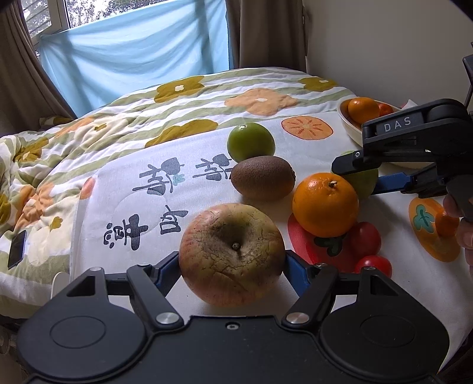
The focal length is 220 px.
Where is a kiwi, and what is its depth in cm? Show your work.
Pixel: (262, 177)
Edge pixels: (230, 178), (295, 178)
Size in the image = 295 − 230 = 65 px
Actual size ≈ 6.7 cm
Distance = focal length × actual size / size in the image = 220 × 6.7 / 65 = 22.7 cm
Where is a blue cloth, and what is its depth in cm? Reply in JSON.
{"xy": [97, 61], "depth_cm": 103.3}
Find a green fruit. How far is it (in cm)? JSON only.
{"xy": [248, 140], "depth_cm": 23.8}
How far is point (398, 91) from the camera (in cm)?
72.4
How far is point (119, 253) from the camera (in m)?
0.199
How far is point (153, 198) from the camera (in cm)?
24.8
